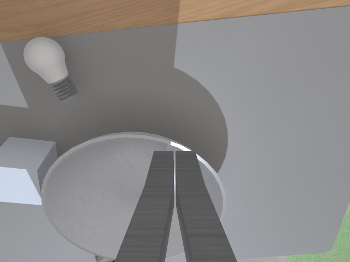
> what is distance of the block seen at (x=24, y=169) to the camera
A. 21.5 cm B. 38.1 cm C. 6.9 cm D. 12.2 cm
A
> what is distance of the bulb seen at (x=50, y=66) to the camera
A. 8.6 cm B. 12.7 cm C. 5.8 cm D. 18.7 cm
D
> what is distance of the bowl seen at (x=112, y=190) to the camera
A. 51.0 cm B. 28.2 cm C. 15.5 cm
B
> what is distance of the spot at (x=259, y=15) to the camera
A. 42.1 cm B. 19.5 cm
B
